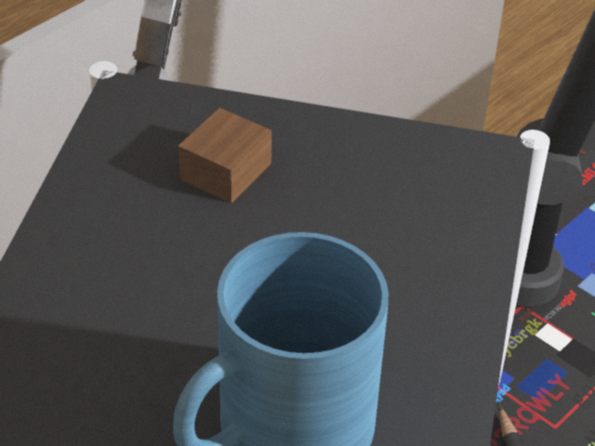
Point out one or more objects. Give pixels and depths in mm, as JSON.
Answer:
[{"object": "mug", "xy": [294, 316], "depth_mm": 696}]

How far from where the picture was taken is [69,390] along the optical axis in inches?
27.87

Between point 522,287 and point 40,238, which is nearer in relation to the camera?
point 40,238

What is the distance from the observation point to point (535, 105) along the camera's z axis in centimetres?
306.6

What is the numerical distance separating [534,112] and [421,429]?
242.6 centimetres

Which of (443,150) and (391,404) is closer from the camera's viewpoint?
(391,404)

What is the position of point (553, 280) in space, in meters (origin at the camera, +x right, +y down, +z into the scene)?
(0.253, 0.056, 1.315)

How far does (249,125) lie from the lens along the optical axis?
0.825 m

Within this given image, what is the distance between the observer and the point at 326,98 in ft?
6.040

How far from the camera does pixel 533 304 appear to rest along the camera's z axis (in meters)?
1.326

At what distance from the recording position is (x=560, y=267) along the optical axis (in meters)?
1.325

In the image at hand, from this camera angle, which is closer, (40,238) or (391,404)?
(391,404)

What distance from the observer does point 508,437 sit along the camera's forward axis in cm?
119.7

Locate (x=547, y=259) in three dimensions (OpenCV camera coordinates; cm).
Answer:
(24.6, 3.6, 131.2)

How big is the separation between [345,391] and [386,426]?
80 mm

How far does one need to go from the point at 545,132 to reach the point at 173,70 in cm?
51.7

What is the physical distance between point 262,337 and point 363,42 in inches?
46.69

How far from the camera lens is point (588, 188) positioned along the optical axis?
146.1 centimetres
